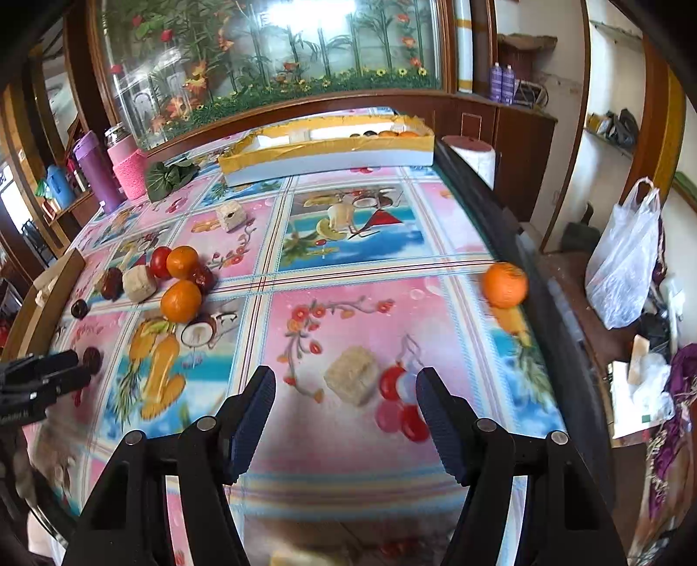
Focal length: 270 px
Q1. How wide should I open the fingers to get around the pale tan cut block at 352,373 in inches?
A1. 1.2 in

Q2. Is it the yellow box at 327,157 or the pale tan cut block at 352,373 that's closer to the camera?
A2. the pale tan cut block

